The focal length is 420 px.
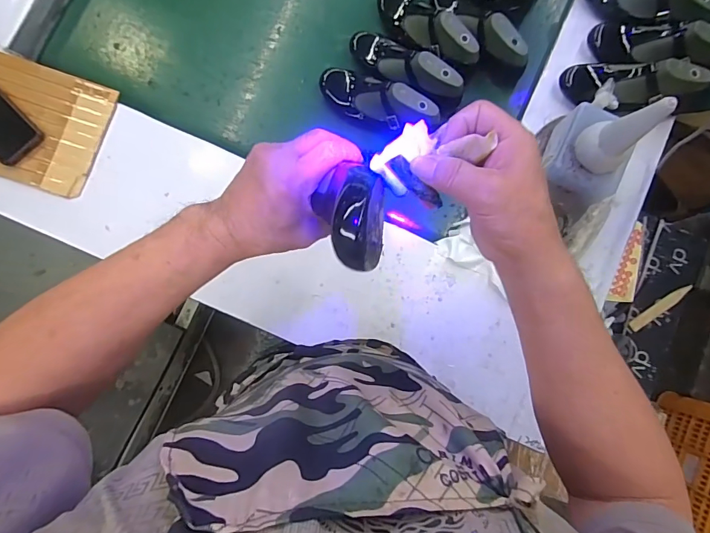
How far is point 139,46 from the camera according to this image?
32.10 inches

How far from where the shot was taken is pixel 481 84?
30.93 inches

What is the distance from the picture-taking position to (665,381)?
147.6 centimetres

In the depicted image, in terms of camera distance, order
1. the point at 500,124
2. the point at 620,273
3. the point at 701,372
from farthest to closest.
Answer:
the point at 701,372, the point at 620,273, the point at 500,124

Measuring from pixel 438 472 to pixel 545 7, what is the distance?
91.3cm

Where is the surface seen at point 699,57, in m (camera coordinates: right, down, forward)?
(0.582, -0.352, 0.648)

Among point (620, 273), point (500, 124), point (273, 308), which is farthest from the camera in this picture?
point (620, 273)

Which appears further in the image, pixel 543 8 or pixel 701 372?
pixel 701 372

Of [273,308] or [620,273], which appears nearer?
[273,308]

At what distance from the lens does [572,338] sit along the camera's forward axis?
29.4cm

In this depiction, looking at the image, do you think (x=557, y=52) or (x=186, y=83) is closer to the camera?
(x=557, y=52)

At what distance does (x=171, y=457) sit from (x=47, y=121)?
73.5cm

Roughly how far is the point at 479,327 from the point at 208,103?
0.639 meters

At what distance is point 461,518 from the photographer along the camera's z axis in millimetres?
228

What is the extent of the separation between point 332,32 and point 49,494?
0.825 meters

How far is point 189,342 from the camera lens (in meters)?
1.359

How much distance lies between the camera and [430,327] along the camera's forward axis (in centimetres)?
68.7

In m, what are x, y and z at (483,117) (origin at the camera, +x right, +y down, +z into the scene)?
(0.095, -0.108, 0.296)

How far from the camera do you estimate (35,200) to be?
0.739m

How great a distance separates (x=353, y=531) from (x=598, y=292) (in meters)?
0.631

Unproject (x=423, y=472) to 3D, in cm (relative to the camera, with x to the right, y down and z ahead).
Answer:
(4.3, 12.4, 24.6)

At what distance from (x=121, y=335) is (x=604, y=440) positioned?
38.6 centimetres

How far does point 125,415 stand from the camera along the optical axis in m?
1.193
